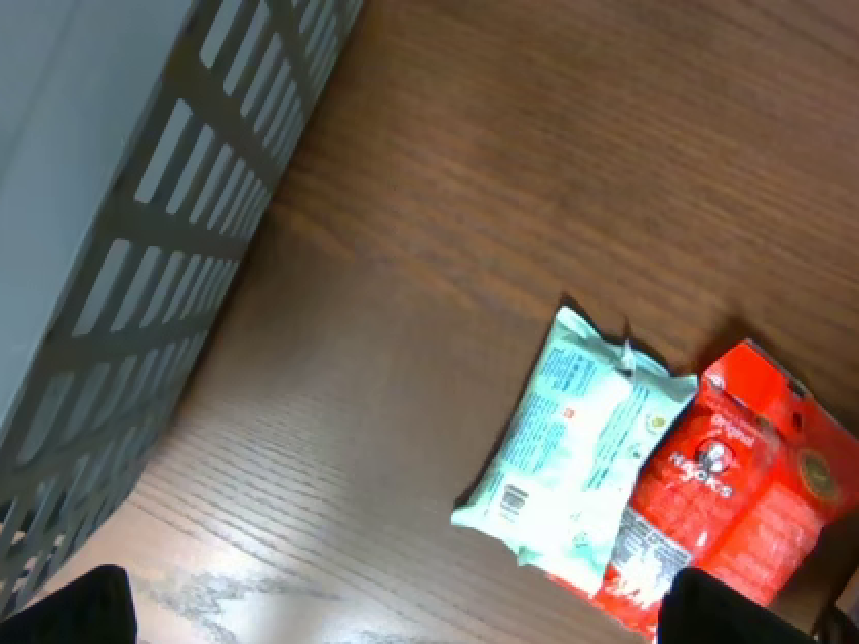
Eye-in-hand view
the red packet at <759, 470> along-axis offset from the jaw tips	20.8 cm
end effector lateral offset to the red packet at <759, 470>	18.6 cm right
